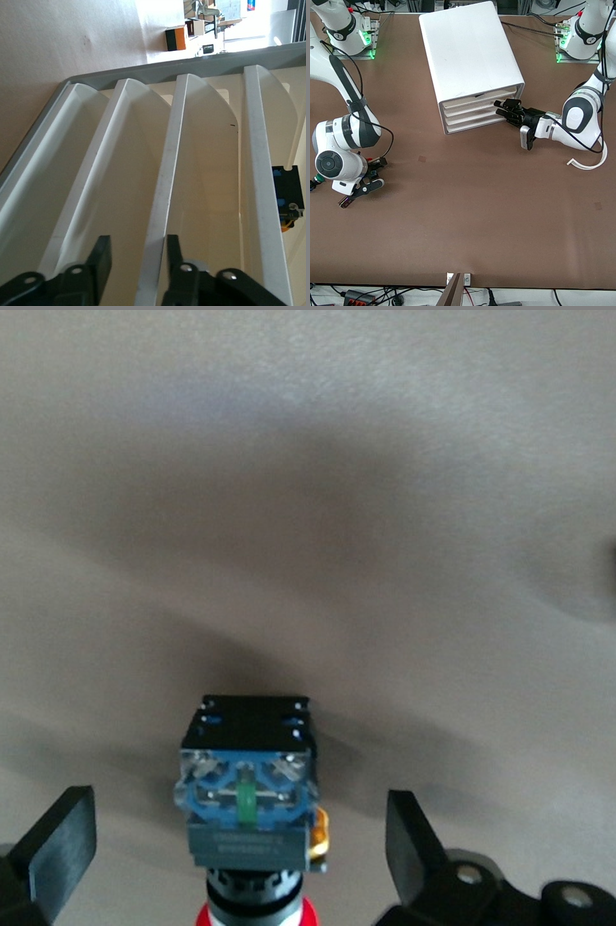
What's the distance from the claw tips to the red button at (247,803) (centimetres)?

3.7cm.

